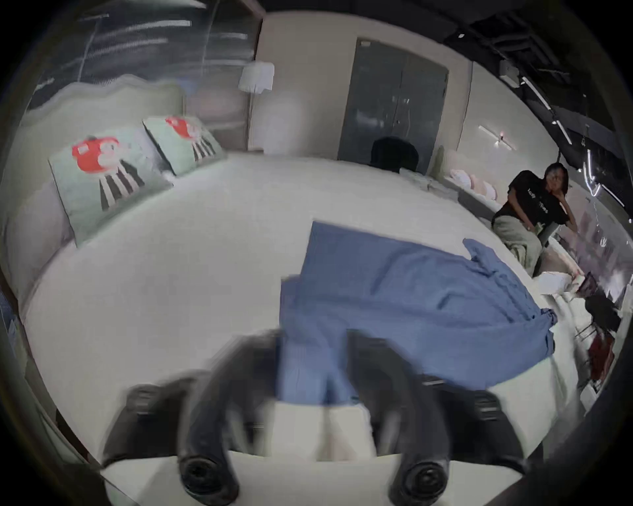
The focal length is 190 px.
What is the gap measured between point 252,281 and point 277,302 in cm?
5.3

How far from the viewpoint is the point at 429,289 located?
0.288 meters

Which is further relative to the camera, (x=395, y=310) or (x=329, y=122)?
(x=329, y=122)

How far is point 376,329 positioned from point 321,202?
1.288 ft

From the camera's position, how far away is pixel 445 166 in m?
2.209

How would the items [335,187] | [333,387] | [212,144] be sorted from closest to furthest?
[333,387] < [335,187] < [212,144]

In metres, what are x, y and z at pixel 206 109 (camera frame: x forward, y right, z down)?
(1.260, -1.080, -1.403)

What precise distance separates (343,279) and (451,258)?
0.996 feet

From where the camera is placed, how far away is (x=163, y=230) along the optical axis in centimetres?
33.0

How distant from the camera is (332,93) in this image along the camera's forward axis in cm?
194.8

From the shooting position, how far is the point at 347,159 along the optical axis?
2.569 meters

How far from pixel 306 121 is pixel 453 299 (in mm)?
2766

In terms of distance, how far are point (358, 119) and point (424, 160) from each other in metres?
1.217

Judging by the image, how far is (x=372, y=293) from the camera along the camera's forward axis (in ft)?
0.886

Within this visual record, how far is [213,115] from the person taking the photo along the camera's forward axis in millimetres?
1403

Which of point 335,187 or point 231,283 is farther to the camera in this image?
point 335,187

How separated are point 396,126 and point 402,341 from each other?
2.979 metres

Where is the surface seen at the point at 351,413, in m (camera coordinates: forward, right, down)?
(0.132, 0.033, 0.152)

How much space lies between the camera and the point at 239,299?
23.3cm

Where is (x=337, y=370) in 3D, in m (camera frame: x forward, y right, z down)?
(0.161, 0.020, 0.117)

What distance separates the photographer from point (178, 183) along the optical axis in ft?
1.873

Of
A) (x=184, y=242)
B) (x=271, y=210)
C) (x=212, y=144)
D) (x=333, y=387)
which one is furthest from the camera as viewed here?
(x=212, y=144)
